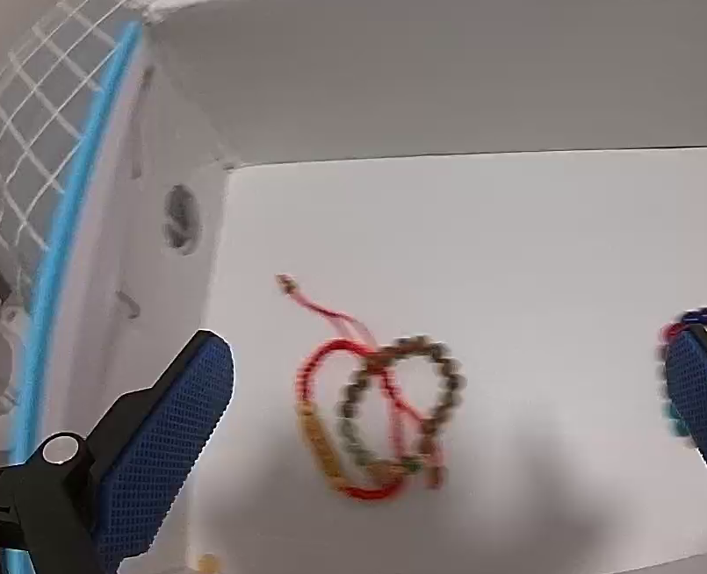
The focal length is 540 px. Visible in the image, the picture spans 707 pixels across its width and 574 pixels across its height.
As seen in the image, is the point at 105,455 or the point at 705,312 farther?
the point at 705,312

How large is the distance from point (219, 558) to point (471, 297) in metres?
0.177

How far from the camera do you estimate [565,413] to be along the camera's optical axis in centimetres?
22.6

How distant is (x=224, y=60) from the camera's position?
0.226m

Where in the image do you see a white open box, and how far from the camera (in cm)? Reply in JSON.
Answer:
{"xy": [487, 89], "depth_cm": 23.5}

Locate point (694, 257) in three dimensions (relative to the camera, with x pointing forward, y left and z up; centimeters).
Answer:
(23.8, -17.3, 1.0)

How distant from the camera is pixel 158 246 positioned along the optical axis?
23.2 cm

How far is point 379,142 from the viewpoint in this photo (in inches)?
10.98

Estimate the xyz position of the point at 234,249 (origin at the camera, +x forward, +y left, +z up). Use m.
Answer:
(0.286, 0.064, 0.018)

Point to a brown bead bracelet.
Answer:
(382, 409)

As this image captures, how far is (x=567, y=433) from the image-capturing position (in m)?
0.223

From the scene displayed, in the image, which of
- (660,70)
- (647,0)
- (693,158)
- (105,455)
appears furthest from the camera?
(693,158)

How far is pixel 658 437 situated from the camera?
21.2 centimetres

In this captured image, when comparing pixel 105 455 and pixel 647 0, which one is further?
pixel 647 0

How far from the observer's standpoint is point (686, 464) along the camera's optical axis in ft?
0.671

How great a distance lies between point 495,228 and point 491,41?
0.096m

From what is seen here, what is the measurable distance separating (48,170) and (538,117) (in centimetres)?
33.0

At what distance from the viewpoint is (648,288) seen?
238 mm

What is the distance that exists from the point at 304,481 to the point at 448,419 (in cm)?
7.1
